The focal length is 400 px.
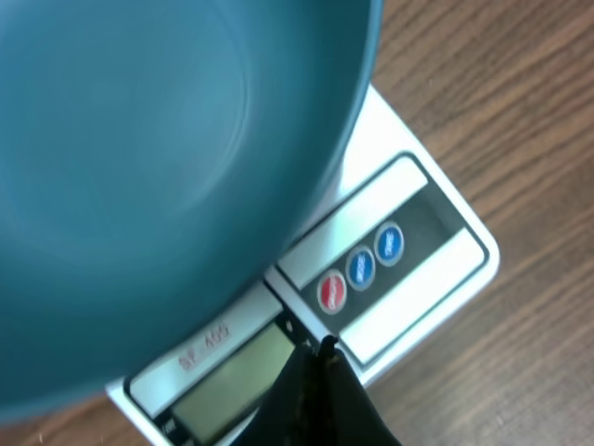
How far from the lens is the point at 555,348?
0.164 metres

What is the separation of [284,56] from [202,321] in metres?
0.088

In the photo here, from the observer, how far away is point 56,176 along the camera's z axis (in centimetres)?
14.2

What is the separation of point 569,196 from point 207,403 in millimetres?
173

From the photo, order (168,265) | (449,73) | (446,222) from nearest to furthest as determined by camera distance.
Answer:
(168,265) < (446,222) < (449,73)

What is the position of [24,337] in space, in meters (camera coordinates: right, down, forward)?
(-0.066, 0.028, 0.101)

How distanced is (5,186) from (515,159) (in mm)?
196

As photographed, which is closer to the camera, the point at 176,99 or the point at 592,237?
the point at 176,99

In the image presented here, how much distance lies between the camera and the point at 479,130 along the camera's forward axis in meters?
0.171

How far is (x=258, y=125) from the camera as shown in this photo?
13.4cm

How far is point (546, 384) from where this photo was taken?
0.535 feet

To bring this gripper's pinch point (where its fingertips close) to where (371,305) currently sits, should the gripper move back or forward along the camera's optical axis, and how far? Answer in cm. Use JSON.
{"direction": "forward", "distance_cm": 5.9}

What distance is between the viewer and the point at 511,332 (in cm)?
16.5

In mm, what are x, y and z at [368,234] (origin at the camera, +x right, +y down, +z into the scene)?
(27, 4, 153)

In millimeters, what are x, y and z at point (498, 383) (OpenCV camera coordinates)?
(86, 68, 165)

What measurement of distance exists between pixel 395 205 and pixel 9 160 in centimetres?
13.6

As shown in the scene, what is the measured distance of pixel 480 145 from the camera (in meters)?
0.170

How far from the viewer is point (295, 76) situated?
0.399 feet

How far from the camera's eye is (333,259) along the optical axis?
15.3 centimetres

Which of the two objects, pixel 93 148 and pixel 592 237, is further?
pixel 592 237

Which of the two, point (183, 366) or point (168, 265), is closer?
point (168, 265)

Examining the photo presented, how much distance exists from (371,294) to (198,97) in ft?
0.313

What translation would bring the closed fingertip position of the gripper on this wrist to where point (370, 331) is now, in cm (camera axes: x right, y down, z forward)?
(2.3, 0.8, 5.9)

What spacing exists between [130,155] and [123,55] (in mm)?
35

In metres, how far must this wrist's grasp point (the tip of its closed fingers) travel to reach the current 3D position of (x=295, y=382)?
0.023

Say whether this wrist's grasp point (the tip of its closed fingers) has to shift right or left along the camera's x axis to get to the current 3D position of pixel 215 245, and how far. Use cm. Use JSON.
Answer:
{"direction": "left", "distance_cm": 3.0}

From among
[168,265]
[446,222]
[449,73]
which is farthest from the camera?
[449,73]
